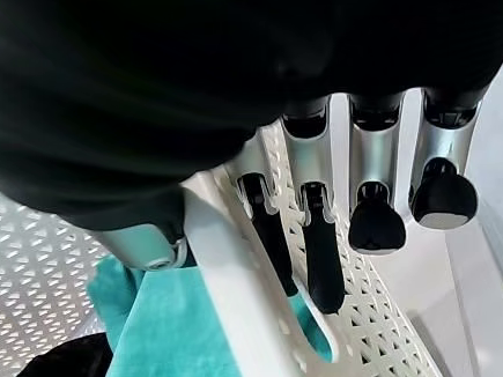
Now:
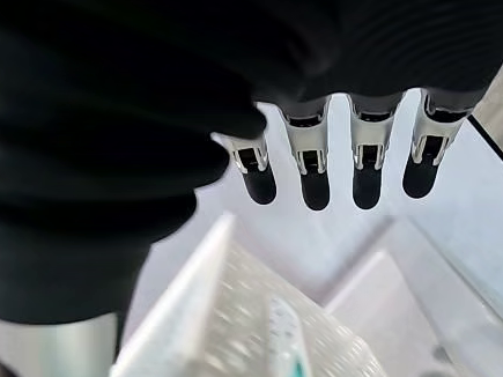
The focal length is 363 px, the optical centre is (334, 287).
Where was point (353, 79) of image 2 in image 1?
on the gripper
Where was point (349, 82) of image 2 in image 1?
on the gripper
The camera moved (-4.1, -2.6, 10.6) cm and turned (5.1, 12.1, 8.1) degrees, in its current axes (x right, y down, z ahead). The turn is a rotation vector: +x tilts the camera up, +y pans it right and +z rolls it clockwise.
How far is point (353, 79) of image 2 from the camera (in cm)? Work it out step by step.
Same point in image 1: it moves with the camera, so can't triangulate
Depth ≈ 7.0 cm
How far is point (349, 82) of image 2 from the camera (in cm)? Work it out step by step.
Same point in image 1: it moves with the camera, so can't triangulate
Depth ≈ 7.1 cm
